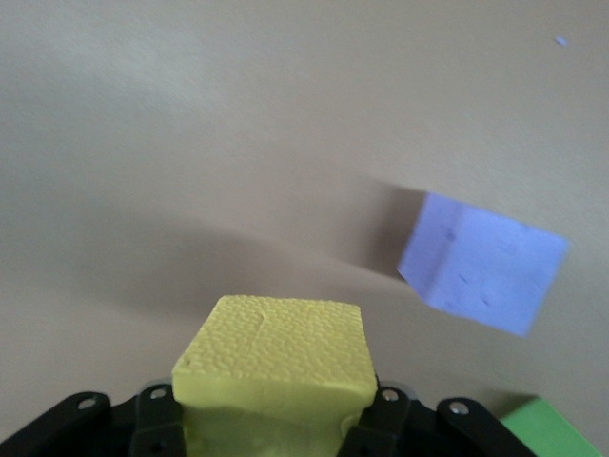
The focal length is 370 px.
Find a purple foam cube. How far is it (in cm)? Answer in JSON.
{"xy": [479, 266], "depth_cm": 19.8}
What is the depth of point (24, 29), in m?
0.230
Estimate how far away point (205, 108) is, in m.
0.239
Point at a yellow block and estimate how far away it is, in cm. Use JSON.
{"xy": [273, 378], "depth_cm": 10.5}
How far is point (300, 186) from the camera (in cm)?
24.9
